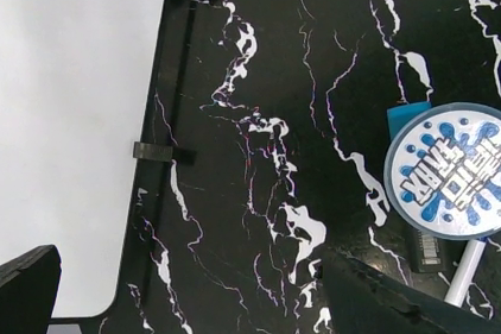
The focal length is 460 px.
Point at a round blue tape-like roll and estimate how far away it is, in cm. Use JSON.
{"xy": [462, 162], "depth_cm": 21.4}
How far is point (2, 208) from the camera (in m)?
0.329
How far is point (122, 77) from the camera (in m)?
0.362
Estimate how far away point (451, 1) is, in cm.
29.0
